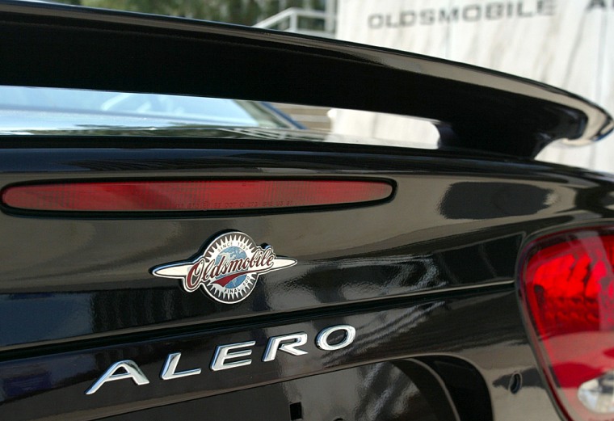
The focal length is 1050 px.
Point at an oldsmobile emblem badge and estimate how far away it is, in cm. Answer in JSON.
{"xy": [225, 267], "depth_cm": 76.9}
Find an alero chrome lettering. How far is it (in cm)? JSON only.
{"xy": [231, 356], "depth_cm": 77.9}
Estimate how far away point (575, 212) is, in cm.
92.2
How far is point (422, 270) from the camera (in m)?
0.857
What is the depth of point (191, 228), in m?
0.761
